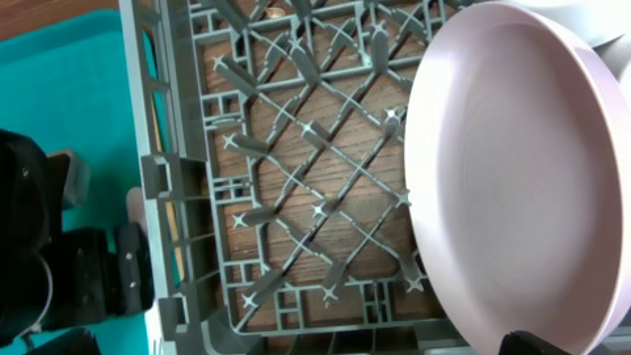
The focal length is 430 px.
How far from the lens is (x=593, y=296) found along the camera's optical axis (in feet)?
0.581

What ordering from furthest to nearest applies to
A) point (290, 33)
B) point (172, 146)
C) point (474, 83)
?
point (290, 33) > point (172, 146) > point (474, 83)

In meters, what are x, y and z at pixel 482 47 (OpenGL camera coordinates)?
(0.088, 0.068, -0.232)

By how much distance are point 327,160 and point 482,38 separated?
6.39 inches

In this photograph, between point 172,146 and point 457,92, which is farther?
point 172,146

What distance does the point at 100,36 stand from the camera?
0.393 metres

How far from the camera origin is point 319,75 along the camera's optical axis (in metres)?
0.349

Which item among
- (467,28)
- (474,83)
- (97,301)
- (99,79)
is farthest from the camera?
(99,79)

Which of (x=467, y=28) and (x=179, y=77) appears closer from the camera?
(x=467, y=28)

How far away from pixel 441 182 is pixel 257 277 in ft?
0.557

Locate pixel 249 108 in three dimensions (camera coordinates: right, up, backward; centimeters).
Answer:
(-5.6, 5.9, -36.3)

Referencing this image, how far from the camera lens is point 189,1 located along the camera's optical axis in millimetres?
362

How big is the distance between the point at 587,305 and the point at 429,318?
16.5 cm

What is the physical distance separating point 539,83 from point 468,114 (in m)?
0.057

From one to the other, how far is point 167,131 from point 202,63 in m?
0.085

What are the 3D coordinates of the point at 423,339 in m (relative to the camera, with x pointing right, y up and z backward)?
(0.076, -0.116, -0.299)

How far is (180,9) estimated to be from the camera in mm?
346

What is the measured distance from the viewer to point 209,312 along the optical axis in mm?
326

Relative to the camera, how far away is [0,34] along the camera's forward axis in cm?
41.4

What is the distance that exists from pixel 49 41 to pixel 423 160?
1.184 feet

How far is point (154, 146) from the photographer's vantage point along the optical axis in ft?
0.926

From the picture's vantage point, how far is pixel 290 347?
1.102 feet

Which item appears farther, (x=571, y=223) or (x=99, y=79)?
(x=99, y=79)
